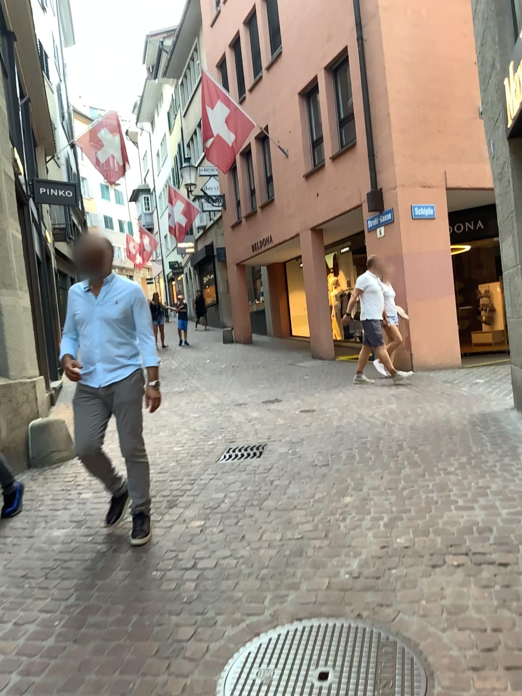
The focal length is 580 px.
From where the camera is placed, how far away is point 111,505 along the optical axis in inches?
144

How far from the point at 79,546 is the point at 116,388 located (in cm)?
92

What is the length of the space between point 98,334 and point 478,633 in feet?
8.03

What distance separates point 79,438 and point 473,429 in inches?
124

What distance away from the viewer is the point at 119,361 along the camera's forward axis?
3424 millimetres

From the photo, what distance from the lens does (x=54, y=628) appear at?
98.5 inches

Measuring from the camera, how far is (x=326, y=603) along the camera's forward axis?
2.42m

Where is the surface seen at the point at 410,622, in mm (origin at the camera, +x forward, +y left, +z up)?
(2207, -574, -1075)

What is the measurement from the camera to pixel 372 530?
3066mm

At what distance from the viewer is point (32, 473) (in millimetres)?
4758

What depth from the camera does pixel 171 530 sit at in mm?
3430

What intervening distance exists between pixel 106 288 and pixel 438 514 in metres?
2.30

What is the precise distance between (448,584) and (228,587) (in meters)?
0.97

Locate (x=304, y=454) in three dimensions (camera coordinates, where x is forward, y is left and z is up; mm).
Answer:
(4668, -360, -916)

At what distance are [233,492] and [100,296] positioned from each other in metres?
1.59

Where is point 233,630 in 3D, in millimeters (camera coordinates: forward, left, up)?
(2305, 103, -1155)

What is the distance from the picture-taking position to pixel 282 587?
2.60 m

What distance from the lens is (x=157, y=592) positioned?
2697mm
